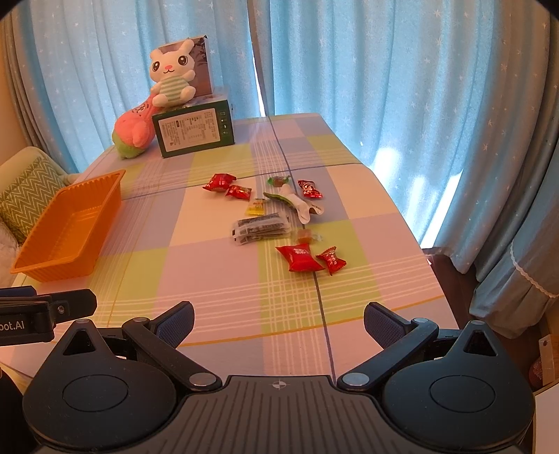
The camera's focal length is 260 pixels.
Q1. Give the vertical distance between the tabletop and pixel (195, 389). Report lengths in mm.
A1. approximately 219 millimetres

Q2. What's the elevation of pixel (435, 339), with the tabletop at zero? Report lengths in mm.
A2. approximately 200 millimetres

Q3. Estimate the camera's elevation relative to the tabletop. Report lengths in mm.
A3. approximately 280 millimetres

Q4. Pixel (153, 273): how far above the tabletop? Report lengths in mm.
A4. approximately 0 millimetres

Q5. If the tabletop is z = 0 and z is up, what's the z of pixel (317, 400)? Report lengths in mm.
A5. approximately 219 millimetres

